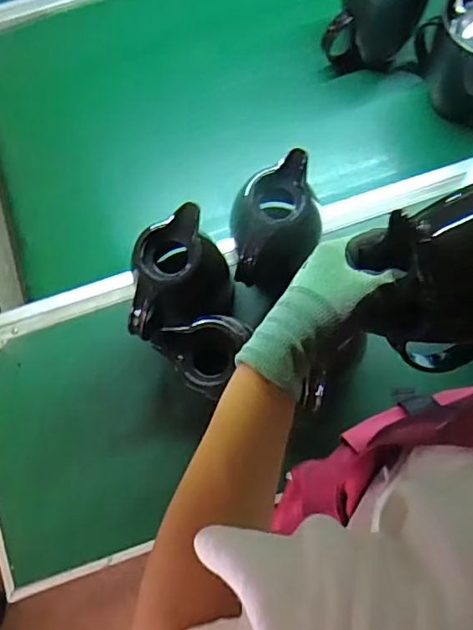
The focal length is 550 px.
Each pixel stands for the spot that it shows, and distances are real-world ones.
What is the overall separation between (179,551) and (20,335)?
0.569m

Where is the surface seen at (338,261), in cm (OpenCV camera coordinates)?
(7.5, -3.9, 39.8)

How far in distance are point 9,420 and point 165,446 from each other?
0.231m

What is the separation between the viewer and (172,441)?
752 millimetres

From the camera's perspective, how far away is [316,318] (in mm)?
374

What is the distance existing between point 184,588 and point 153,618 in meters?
0.023

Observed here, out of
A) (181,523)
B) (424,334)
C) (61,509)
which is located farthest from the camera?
(61,509)

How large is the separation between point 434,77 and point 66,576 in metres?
0.872

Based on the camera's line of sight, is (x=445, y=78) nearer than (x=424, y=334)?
No

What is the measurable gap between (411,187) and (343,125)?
16.0 centimetres

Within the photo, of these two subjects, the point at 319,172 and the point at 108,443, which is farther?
the point at 319,172

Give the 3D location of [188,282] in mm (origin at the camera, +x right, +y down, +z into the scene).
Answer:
(-58, -40, 661)

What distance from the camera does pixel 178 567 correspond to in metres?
0.329

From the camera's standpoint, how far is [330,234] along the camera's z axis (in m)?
0.828

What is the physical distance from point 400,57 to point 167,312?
0.589 m

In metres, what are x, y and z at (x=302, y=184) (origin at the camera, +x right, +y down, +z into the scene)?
(0.079, -0.157, 0.646)

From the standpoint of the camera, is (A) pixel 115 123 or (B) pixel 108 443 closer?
(B) pixel 108 443

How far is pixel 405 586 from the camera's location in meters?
0.185

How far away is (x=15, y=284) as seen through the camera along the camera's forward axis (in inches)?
39.72

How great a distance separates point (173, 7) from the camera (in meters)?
0.946

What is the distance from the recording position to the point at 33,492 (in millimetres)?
760

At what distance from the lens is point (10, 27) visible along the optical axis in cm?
95.4

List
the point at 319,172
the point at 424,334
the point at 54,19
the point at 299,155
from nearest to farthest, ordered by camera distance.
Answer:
the point at 424,334 → the point at 299,155 → the point at 319,172 → the point at 54,19
